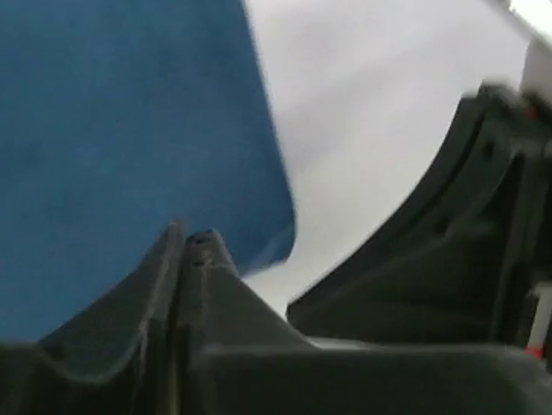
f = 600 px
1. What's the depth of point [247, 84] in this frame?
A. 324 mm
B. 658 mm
A. 324 mm
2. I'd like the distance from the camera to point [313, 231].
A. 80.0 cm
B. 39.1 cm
B. 39.1 cm
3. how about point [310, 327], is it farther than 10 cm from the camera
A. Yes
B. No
A. Yes
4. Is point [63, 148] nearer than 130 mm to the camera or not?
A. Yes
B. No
B. No
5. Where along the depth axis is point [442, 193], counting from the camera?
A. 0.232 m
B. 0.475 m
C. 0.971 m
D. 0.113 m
A. 0.232 m
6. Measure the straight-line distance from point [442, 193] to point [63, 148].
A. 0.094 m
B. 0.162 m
B. 0.162 m
